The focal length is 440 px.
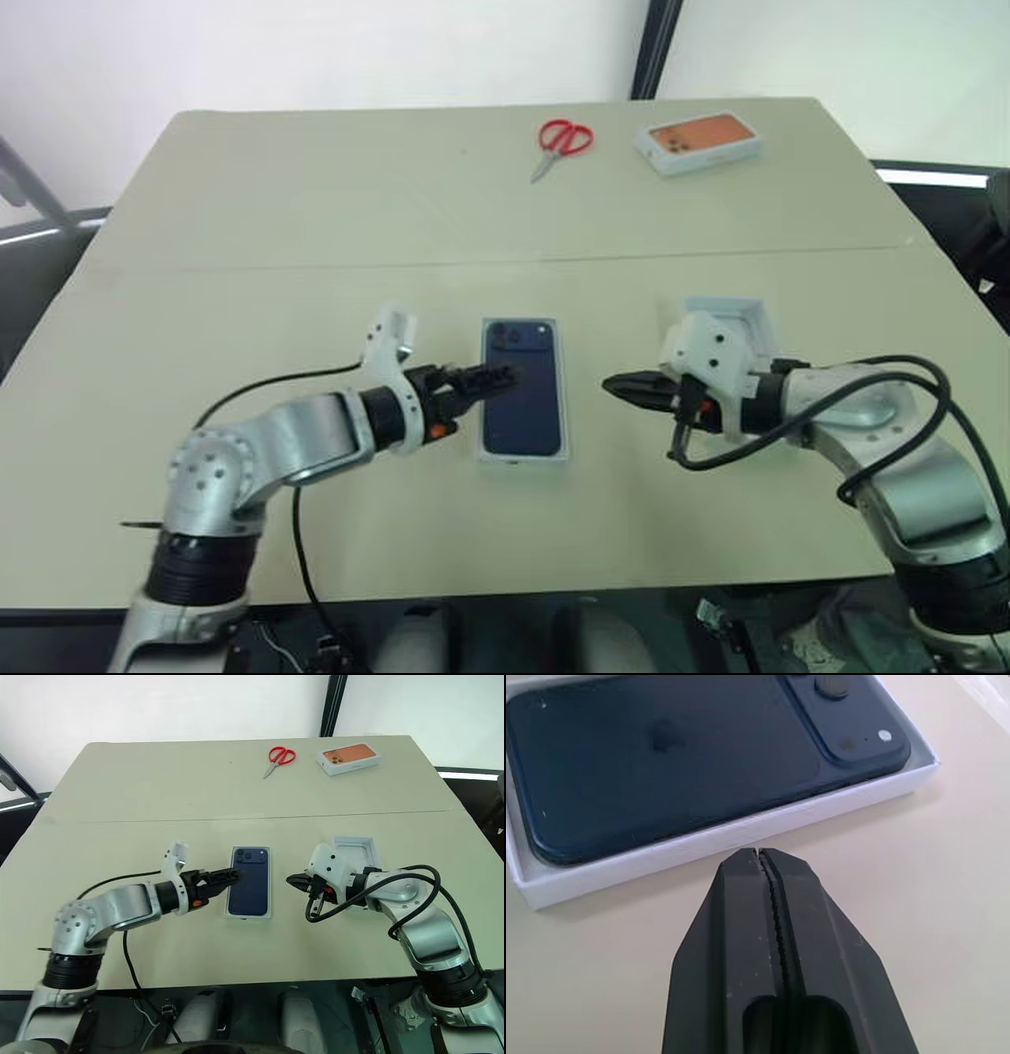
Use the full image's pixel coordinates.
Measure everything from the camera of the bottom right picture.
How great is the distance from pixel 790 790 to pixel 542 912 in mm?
105

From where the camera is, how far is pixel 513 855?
144 millimetres

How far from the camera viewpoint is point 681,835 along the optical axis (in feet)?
0.525

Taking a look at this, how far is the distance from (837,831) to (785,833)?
25 millimetres

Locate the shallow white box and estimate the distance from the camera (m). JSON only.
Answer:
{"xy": [704, 851], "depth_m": 0.169}

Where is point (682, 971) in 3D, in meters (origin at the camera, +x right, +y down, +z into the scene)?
(-0.011, 0.016, 0.067)

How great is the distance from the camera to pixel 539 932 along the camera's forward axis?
0.153 metres

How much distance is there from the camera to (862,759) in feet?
0.621

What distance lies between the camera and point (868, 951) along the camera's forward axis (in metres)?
0.071

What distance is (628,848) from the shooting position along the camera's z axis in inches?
6.01

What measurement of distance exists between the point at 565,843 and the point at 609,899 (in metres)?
0.027

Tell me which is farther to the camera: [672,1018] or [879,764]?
[879,764]

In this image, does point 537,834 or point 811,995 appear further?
point 537,834

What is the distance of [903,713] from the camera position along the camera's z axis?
0.692 feet

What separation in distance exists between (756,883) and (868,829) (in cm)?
13.5

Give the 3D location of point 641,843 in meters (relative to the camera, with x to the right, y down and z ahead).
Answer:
(-0.041, -0.008, 0.154)

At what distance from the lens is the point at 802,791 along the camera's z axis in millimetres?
179
